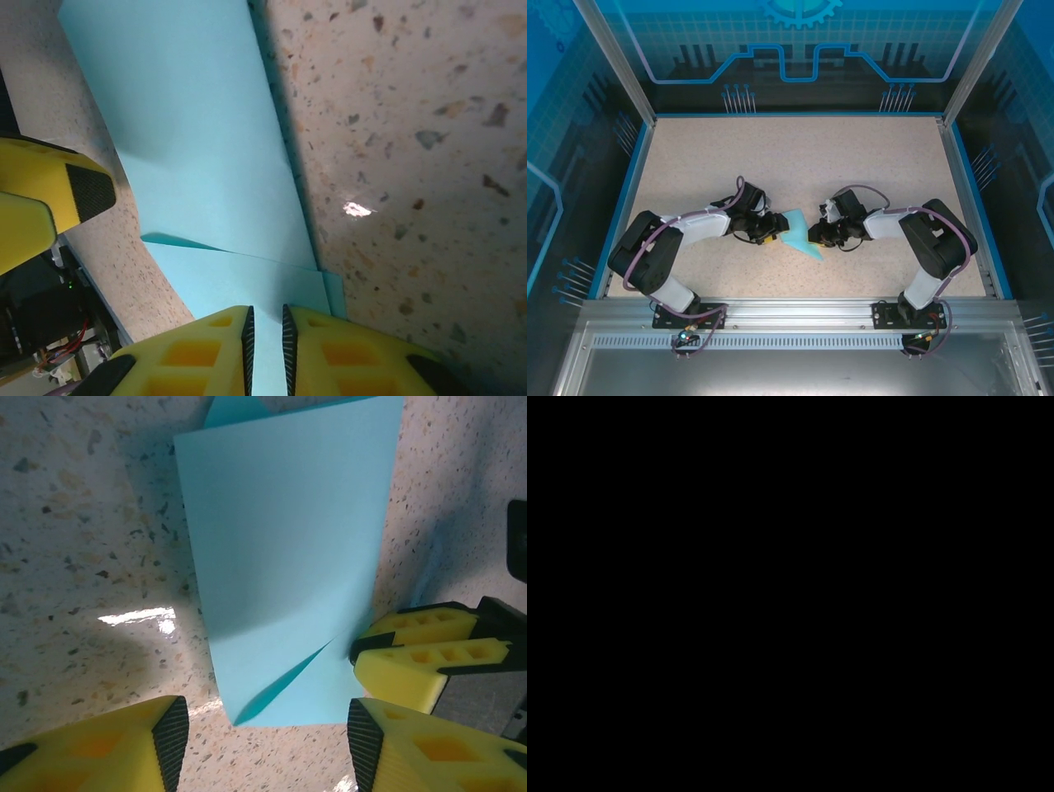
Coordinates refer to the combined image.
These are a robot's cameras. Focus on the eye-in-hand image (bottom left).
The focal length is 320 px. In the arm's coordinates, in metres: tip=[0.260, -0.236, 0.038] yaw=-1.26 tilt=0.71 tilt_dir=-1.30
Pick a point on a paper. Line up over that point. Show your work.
Paper: pixel (289, 560)
Going straight down, the gripper lands at: (215, 662)
Offset right in the image: about 0.032 m
Offset up in the image: about 0.031 m
Image right, in the arm's axes = (cos(yaw), sin(yaw)) = (cos(-1.26), sin(-1.26)) = (0.306, -0.952)
Image up, in the arm's axes = (-sin(yaw), cos(yaw)) = (0.952, 0.306)
Move = offset right * image right + offset up * image up = 0.032 * (0.306, -0.952) + 0.031 * (0.952, 0.306) = (0.039, -0.021) m
Target = tip + move = (0.260, -0.236) + (0.039, -0.021) = (0.299, -0.257) m
Distance to move = sqrt(0.039^2 + (-0.021)^2) = 0.044 m
Lined up before the move (within 0.02 m)? 0.044 >= 0.02, so no
